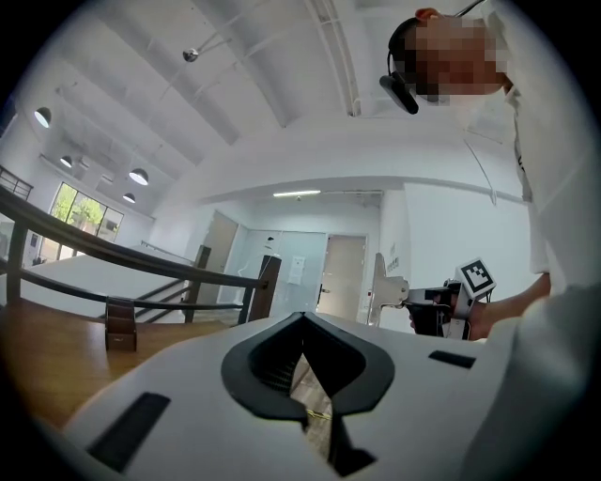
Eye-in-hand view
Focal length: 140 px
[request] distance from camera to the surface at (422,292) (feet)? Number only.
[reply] 0.7
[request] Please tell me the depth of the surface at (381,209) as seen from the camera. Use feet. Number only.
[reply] 9.4
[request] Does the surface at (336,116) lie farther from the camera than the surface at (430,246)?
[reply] yes
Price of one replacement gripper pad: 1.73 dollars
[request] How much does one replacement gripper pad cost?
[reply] One replacement gripper pad costs 1.73 dollars.
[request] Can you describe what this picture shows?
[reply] A wide-angle view from a gripper with black jaws shows a white indoor space with a wooden railing, a door, hanging lamps and a person in white on the right whose face is pixelated.
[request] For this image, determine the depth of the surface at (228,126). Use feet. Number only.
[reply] 7.8
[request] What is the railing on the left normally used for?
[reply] Keeping people from falling
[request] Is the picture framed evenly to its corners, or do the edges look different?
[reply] The corners are dark and rounded off, as in a fisheye view.
